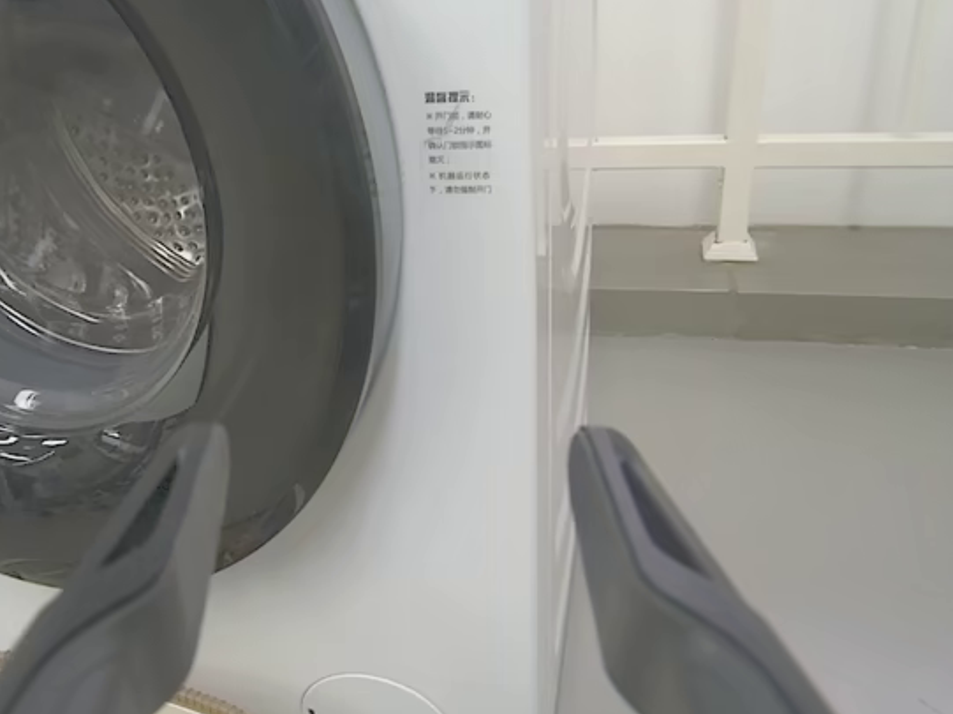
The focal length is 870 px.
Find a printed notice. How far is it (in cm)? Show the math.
Position in the image: (455, 119)
Opposite edges: (458, 90), (458, 194)
Size in the image = 194 - 90 = 104 px
Physical size ≈ 4.4 cm
Distance from the camera = focal length · physical size / size in the image = 870 · 4.4 / 104 = 36.8 cm
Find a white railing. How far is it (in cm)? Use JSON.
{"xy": [746, 148], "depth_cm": 108.2}
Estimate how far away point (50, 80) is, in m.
0.445
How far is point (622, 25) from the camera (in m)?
1.090
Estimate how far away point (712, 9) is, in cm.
105.6
